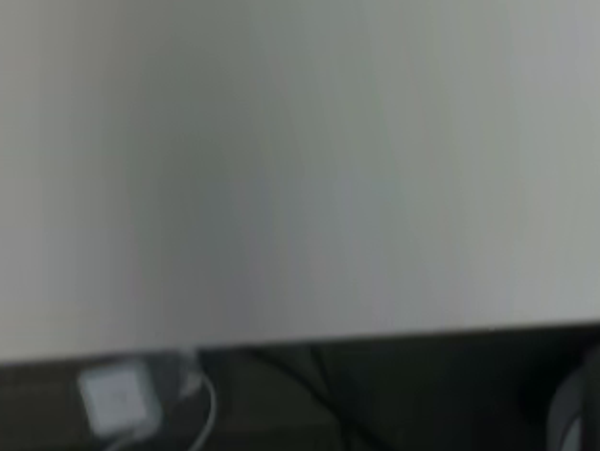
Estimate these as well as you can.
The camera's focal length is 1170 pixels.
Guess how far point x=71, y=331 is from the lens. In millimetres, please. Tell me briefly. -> The camera is separated from point x=71, y=331 by 540 millimetres.
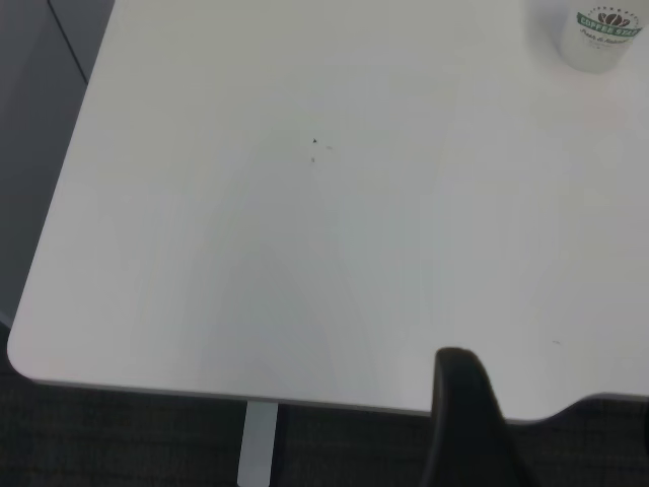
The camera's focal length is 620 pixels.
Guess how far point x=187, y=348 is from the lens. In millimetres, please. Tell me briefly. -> The camera is separated from point x=187, y=348 by 482 millimetres.
